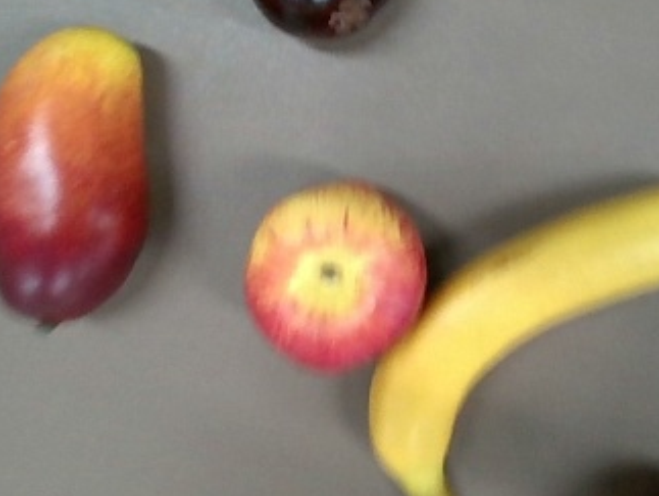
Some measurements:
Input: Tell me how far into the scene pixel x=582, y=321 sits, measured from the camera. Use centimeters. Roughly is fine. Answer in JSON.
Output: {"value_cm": 35}
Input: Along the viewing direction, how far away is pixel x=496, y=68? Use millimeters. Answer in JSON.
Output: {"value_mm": 333}
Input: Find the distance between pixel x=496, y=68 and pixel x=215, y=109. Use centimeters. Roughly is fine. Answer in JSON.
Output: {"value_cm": 12}
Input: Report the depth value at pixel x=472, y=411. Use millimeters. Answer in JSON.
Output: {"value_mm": 359}
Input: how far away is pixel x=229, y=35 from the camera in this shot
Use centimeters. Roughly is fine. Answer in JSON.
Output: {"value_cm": 34}
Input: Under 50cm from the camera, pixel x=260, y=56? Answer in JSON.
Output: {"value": true}
